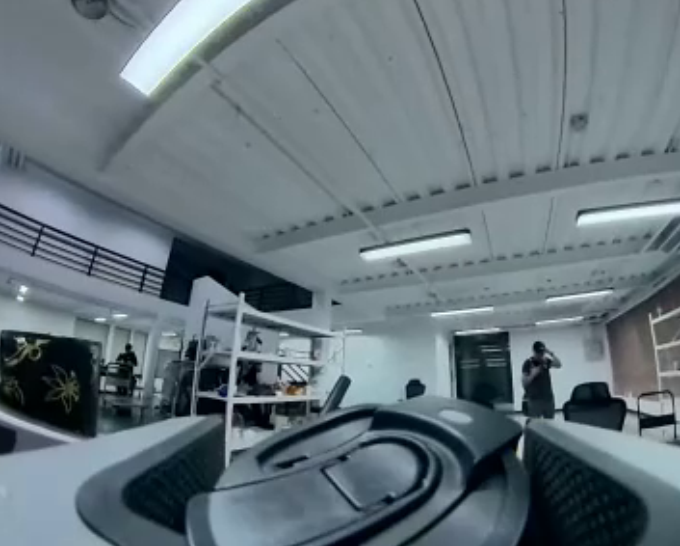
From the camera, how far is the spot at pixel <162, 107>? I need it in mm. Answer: Around 1462 millimetres.
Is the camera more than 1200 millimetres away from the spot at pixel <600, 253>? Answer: Yes.
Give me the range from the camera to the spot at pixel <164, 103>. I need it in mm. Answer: Around 1439 millimetres.
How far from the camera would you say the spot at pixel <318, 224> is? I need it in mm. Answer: Around 2969 millimetres.
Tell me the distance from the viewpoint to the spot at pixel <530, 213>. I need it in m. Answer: Around 2.467 metres.
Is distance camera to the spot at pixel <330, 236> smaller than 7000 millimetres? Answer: Yes.
